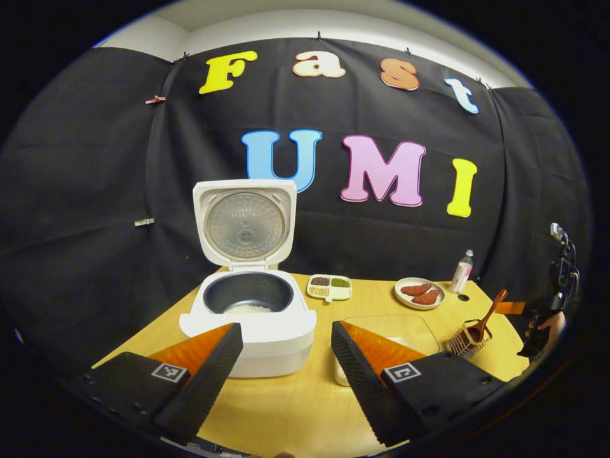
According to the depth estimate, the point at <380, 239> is 0.780 meters from the camera.
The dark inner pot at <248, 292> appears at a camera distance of 0.511 meters.
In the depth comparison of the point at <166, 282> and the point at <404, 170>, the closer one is the point at <404, 170>.
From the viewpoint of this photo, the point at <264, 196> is 0.445 meters away.
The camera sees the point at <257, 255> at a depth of 0.509 meters.
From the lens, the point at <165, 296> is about 0.852 meters away.
